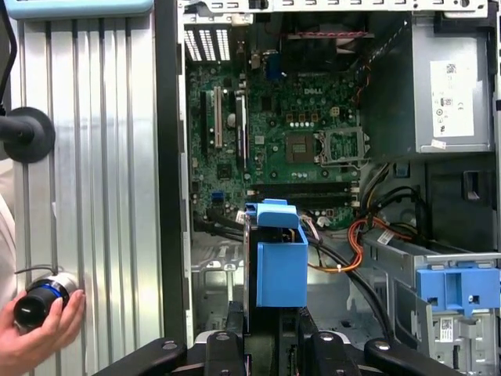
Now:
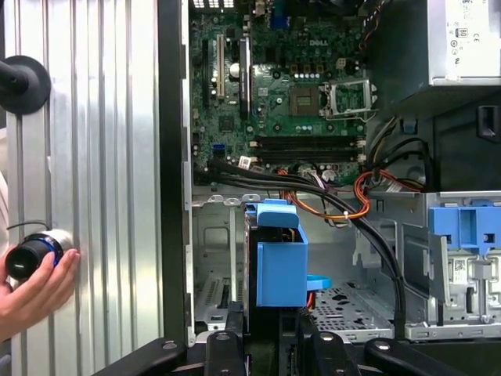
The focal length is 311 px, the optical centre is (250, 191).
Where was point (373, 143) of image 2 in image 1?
[366, 189]
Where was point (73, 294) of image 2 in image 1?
[79, 333]
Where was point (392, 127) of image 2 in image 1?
[385, 173]
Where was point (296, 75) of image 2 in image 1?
[291, 124]
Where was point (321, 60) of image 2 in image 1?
[316, 108]
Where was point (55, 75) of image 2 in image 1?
[59, 124]
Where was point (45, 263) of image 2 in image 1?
[53, 310]
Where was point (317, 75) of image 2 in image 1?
[312, 124]
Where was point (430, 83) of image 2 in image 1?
[417, 150]
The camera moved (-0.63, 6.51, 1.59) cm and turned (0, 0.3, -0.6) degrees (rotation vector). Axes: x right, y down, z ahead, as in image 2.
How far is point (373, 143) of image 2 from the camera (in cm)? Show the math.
In image 1: (366, 189)
Lens distortion: small
With the camera's turn undone = (366, 189) rotated by (0, -0.3, 0.6) degrees = (364, 190)
Parallax in y = 190 − 143 = 47 px
Pixels from centre = 190 − 191 = -1 px
Depth = (focal length × move down − pixels from centre × move ahead) / parallax = (311 × 6.51 − (-1) × 1.59) / 47 = (2024.61 − (-1.59)) / 47 = 2026.2 / 47 = 43.1 cm
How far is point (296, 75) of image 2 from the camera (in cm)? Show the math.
In image 1: (291, 124)
Lens distortion: small
With the camera's turn undone = (291, 124) rotated by (0, -0.3, 0.6) degrees = (290, 124)
Parallax in y = 124 − 75 = 49 px
Pixels from centre = 124 − 191 = -67 px
Depth = (focal length × move down − pixels from centre × move ahead) / parallax = (311 × 6.51 − (-67) × 1.59) / 49 = (2024.61 − (-106.53)) / 49 = 2131.14 / 49 = 43.5 cm
